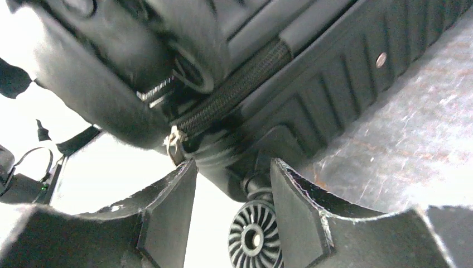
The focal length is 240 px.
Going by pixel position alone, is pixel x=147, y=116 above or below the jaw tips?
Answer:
above
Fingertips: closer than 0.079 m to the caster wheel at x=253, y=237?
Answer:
yes
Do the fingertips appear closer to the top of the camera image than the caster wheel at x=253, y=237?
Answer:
yes
